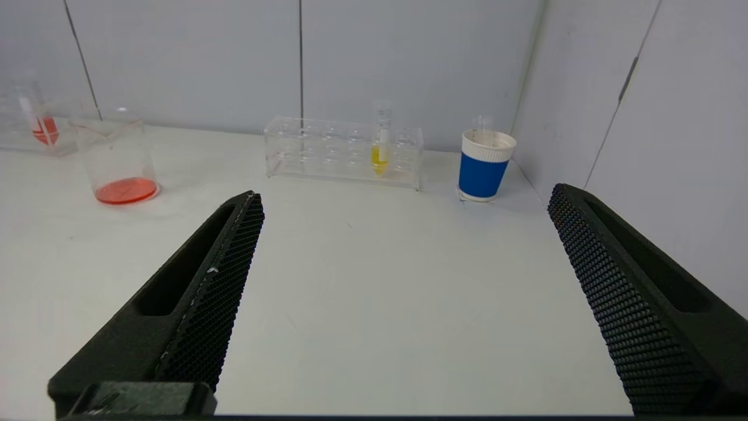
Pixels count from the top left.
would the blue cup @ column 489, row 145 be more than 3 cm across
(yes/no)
yes
